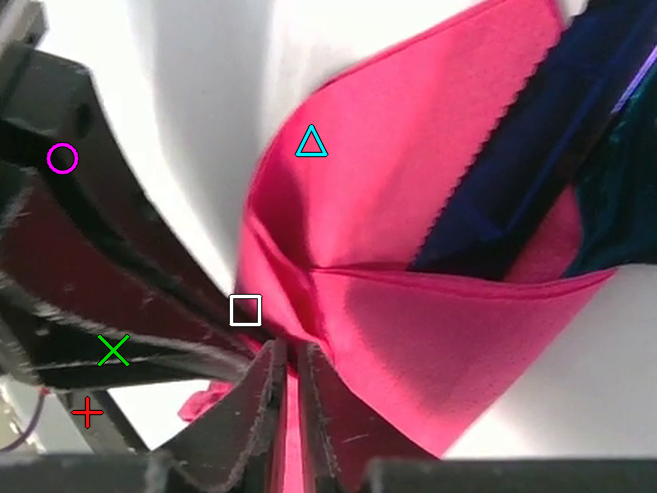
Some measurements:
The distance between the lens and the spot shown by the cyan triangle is 5.9 in.
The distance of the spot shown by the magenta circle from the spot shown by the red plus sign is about 17.4 in.
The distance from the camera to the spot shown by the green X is 6.8 in.
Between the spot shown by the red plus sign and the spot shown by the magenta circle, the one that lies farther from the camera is the spot shown by the red plus sign.
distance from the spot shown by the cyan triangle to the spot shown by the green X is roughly 3.4 in
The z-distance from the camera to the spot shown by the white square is 7.3 in.
